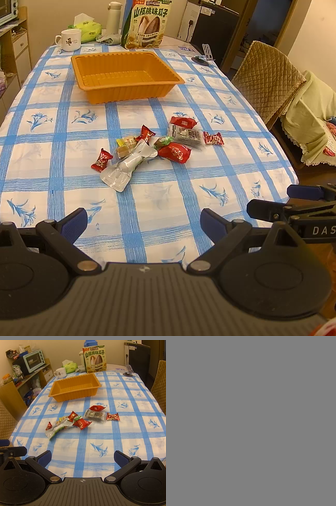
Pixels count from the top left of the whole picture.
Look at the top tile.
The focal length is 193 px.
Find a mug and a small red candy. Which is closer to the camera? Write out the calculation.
Mug: pixel (70, 39), depth ≈ 60.1 cm
Small red candy: pixel (101, 163), depth ≈ 33.9 cm
Compare the depths: 33.9 < 60.1
Answer: small red candy
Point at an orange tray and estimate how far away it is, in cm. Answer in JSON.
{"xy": [122, 90], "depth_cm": 44.5}
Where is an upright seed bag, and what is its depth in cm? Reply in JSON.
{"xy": [146, 24], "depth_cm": 66.0}
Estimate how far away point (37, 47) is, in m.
1.201
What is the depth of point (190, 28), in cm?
105.5
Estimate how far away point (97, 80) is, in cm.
53.2
